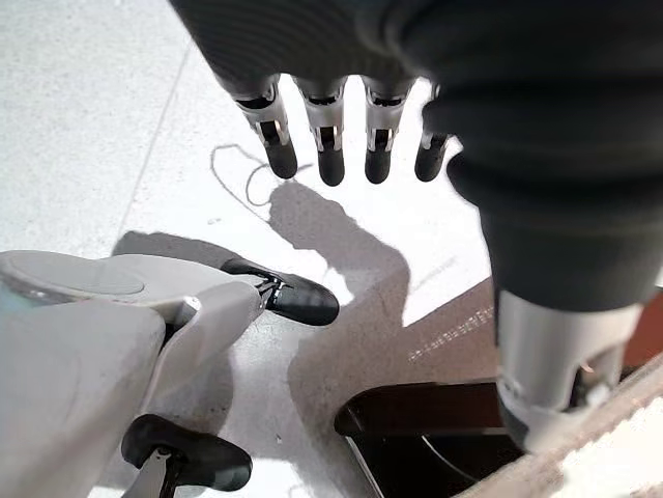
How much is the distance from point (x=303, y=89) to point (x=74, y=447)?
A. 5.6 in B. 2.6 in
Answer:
A
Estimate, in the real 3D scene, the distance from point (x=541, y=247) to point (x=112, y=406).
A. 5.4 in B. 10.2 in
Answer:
A
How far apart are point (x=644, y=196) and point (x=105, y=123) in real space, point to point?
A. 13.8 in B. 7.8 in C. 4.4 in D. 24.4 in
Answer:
D
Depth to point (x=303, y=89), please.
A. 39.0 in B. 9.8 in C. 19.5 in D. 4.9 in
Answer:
D
